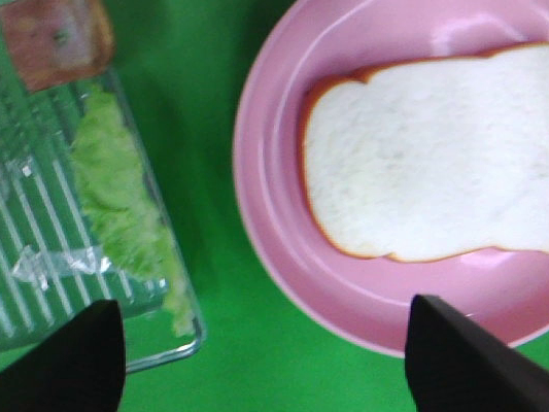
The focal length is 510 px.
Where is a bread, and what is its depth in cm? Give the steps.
Location: (432, 158)
Opposite edges: (429, 60), (441, 257)
Span in the image = sqrt((441 - 429)^2 + (257 - 60)^2) = 197 px
Physical span: about 9.9 cm
Depth = focal length * physical span / span in the image = 510 * 9.9 / 197 = 25.6 cm
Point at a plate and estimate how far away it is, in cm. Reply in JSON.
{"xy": [351, 22], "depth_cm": 24.7}
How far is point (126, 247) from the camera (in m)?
0.27
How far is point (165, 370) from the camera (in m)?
0.29
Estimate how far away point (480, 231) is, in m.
0.26
